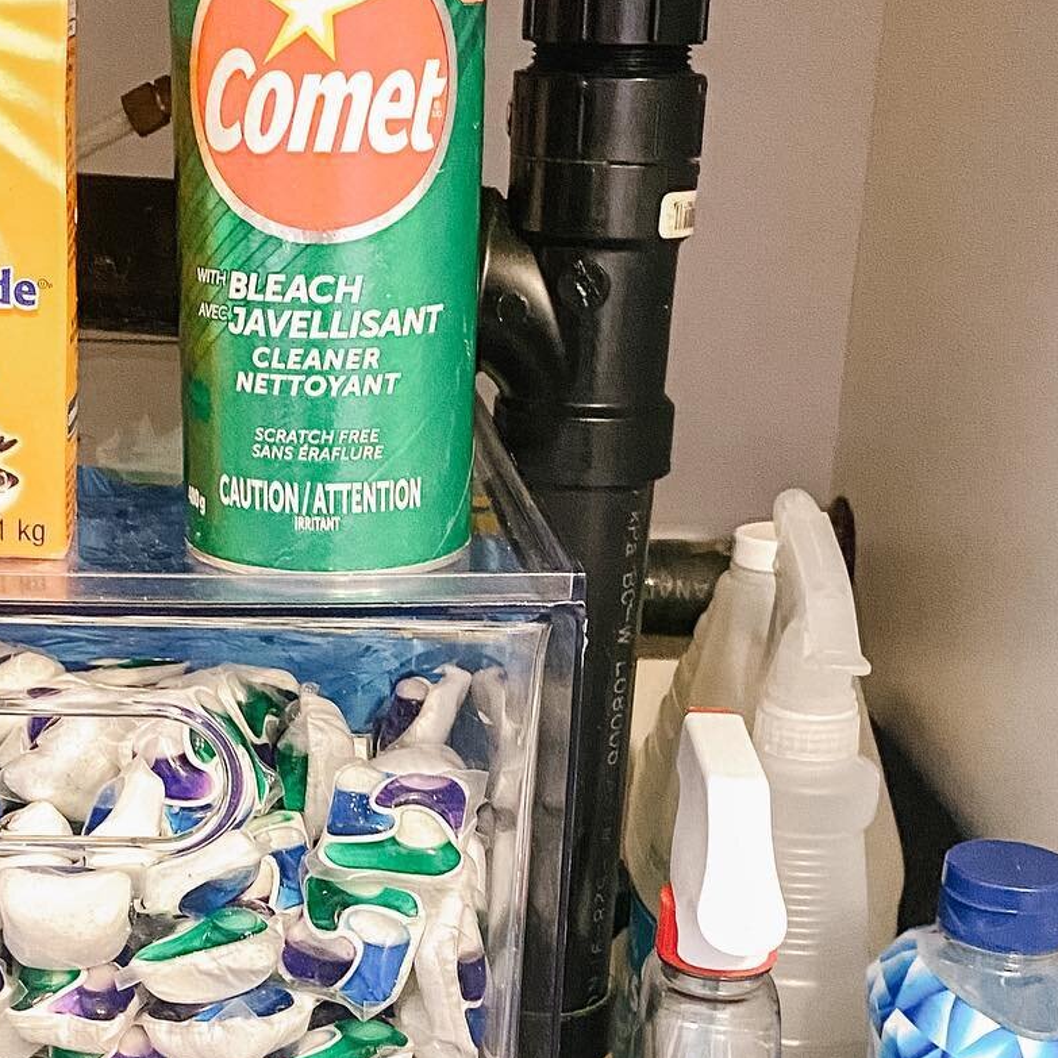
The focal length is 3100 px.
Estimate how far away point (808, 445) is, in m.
1.18
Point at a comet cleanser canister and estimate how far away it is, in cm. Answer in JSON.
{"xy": [330, 162], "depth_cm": 74.5}
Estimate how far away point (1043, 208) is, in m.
0.95
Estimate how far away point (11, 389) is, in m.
0.76
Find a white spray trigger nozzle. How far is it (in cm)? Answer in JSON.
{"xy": [811, 641], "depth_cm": 91.4}
